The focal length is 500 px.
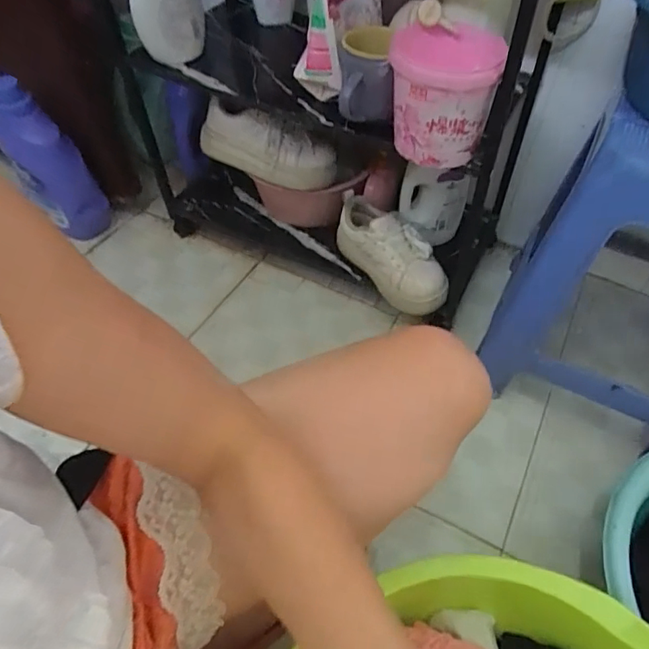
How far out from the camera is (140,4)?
0.705 m

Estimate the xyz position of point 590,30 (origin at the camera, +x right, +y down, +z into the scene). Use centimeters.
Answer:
(38.6, -42.7, 67.1)

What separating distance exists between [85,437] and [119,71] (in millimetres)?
756

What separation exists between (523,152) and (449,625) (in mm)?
794

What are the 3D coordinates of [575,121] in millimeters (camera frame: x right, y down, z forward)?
(435, -352, 807)

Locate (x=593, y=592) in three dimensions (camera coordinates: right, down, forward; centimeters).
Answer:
(27.4, 27.2, 48.9)

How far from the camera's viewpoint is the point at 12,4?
81.3 cm

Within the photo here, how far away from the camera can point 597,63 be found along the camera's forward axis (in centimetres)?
69.7

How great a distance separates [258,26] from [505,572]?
3.053 feet

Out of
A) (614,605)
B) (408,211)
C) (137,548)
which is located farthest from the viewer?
(408,211)

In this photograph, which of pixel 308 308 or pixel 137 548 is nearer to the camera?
pixel 137 548

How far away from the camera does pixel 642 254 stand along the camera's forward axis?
0.875m

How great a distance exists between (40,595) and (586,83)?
88.4 centimetres

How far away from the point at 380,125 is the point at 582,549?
25.51 inches

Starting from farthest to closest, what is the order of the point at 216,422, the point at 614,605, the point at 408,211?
the point at 408,211
the point at 614,605
the point at 216,422

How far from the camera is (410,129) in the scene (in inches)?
23.63

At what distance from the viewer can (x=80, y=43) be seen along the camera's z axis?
0.826m

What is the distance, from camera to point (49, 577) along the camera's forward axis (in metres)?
0.271

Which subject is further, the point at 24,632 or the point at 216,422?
the point at 216,422

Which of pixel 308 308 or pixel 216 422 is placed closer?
pixel 216 422

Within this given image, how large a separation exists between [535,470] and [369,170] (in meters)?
0.577

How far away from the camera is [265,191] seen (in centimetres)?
96.3

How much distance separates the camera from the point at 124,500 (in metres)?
0.416
